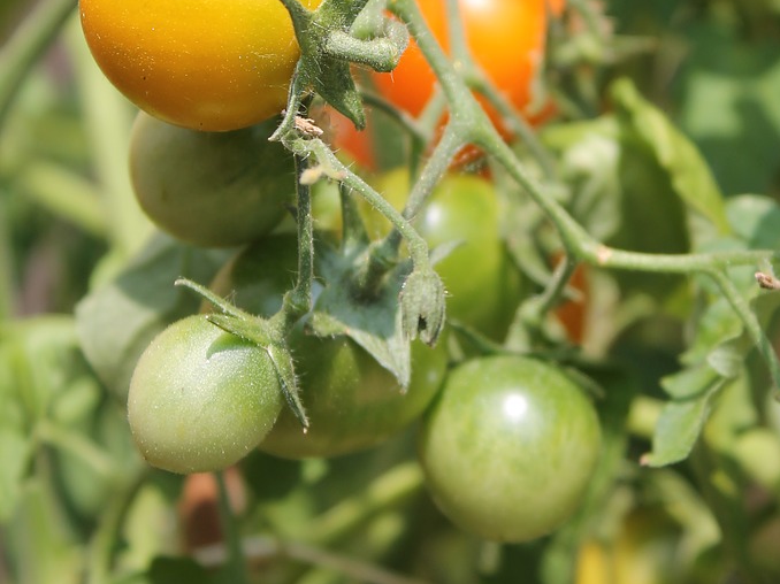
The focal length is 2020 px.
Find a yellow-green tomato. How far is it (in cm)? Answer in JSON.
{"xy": [509, 447], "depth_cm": 25.1}
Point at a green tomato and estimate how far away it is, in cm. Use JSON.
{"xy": [329, 366], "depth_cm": 23.9}
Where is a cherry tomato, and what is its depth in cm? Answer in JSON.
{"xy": [200, 4], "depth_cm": 22.3}
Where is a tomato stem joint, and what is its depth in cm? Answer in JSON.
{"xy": [341, 38], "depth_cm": 21.8}
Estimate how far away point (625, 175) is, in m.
0.294
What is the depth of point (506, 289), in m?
0.277
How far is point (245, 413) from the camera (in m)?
0.224
